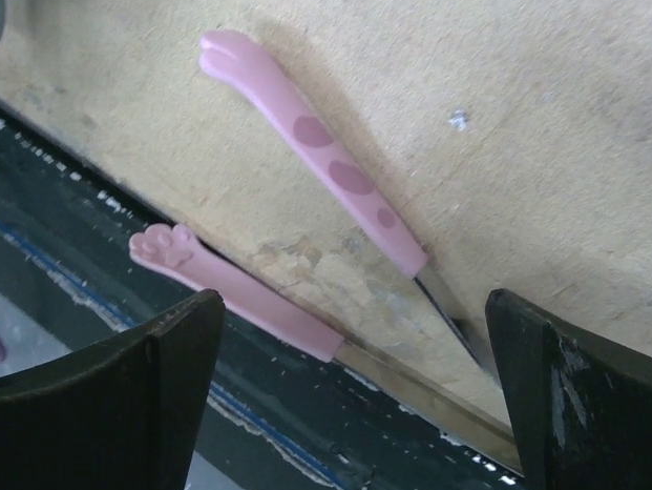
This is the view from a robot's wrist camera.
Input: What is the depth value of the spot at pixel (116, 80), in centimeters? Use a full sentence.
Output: The spot at pixel (116, 80) appears at a camera distance of 19.3 cm.
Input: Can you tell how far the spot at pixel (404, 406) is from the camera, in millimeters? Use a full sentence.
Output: The spot at pixel (404, 406) appears at a camera distance of 181 mm.
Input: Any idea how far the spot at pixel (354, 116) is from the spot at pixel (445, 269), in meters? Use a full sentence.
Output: The vector from the spot at pixel (354, 116) to the spot at pixel (445, 269) has a length of 0.060 m.
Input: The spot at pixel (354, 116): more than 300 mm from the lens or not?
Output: no
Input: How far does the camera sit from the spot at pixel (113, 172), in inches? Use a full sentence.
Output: The distance from the camera to the spot at pixel (113, 172) is 8.4 in.
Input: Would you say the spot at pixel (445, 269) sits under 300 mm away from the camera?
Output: yes
